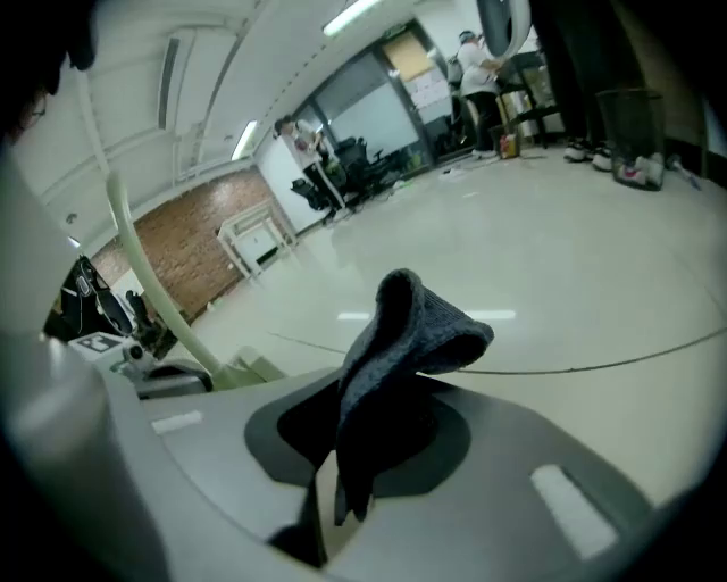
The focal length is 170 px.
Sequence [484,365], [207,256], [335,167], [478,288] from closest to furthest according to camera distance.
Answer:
[484,365], [478,288], [335,167], [207,256]

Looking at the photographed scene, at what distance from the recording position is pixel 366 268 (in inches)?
18.62

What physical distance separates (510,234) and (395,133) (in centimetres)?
338.2

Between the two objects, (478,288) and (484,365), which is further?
(478,288)

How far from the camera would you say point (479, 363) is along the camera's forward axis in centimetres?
14.7

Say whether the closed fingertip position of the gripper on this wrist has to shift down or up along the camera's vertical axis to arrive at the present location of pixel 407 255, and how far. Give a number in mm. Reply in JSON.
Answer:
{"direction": "up", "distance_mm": 127}

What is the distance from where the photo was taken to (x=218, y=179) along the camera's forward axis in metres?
3.035

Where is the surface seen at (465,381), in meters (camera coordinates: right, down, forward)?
(0.098, 0.094, 0.141)

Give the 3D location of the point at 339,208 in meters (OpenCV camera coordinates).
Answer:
(-0.340, -1.007, 2.144)

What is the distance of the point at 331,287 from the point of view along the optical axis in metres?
0.486

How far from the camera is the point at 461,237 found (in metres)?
0.359

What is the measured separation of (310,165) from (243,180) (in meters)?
3.407

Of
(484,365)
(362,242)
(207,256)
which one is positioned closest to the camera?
(484,365)

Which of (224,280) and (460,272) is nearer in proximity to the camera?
(460,272)

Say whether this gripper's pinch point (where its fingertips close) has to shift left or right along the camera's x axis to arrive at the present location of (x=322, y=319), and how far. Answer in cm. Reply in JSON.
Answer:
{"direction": "left", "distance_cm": 8.6}

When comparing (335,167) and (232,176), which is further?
(232,176)

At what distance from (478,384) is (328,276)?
19.86 inches

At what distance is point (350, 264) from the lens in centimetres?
56.0

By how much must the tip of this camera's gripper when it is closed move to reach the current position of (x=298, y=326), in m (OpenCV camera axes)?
(-0.151, 0.046, 0.280)

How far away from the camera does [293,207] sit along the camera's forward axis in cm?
427.7

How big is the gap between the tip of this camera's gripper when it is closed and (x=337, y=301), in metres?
0.295

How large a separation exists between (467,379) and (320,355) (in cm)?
21.8

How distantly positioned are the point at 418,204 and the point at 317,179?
1610mm

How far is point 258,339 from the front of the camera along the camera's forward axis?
1.441ft

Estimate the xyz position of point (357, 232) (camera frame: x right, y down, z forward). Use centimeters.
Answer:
(-4.2, -29.1, 92.8)

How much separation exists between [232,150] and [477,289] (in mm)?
5300

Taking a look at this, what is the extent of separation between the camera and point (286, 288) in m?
0.721
